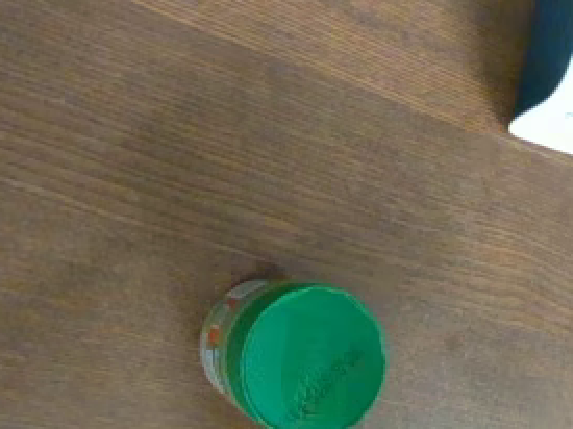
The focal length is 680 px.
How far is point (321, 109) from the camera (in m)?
0.36
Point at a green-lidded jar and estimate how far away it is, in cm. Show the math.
Pixel: (292, 332)
Endpoints: (251, 417), (337, 289)
Apparent size = √((337 - 251)² + (417 - 289)²) = 154 px
Real size ≈ 6.3 cm
Distance = focal length × real size / apparent size = 680 × 6.3 / 154 = 27.8 cm
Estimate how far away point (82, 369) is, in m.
0.32
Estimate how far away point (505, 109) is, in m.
0.41
